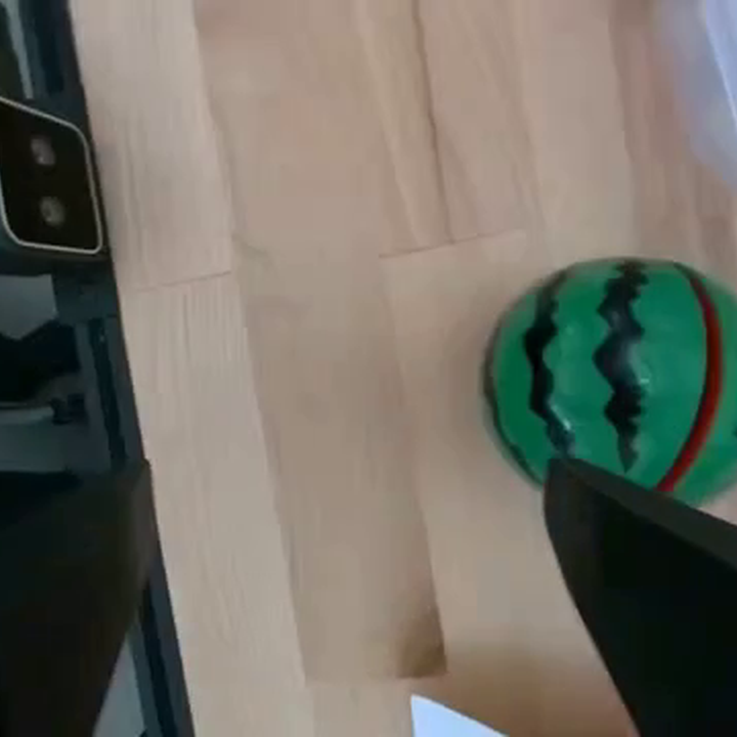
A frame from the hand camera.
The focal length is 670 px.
How much farther forward along the gripper's axis is the green striped ball than the fingertips? [mm] No need to be exact. Reply in plain English. Estimated 26 millimetres.
lateral delta fingertips to the green striped ball
[mm] No need to be exact. Reply in plain English. 58 millimetres right.
Up-down offset from the TCP line to the green striped ball, per the wrist camera? [mm] No need to be exact. Reply in plain English. Jog 8 millimetres up.
